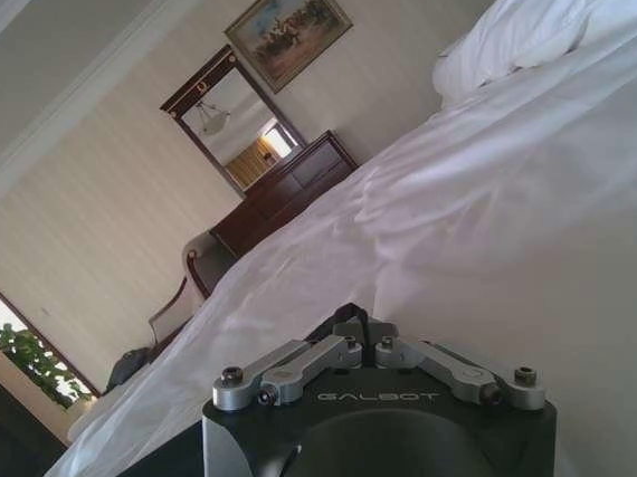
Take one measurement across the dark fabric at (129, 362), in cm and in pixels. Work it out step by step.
Real size ~ 44.3 cm
Edge pixels: (107, 383), (147, 347)
Size in the image = sqrt((147 - 107)**2 + (383 - 347)**2) = 54 px
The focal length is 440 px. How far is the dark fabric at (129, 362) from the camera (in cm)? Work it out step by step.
Distance from the camera = focal length * real size / size in the image = 440 * 44.3 / 54 = 361.0 cm
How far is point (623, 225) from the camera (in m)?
0.193
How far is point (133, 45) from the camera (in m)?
3.421
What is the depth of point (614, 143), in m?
0.257
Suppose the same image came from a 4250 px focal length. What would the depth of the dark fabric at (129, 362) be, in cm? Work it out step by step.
Distance from the camera = focal length * real size / size in the image = 4250 * 44.3 / 54 = 3486.6 cm
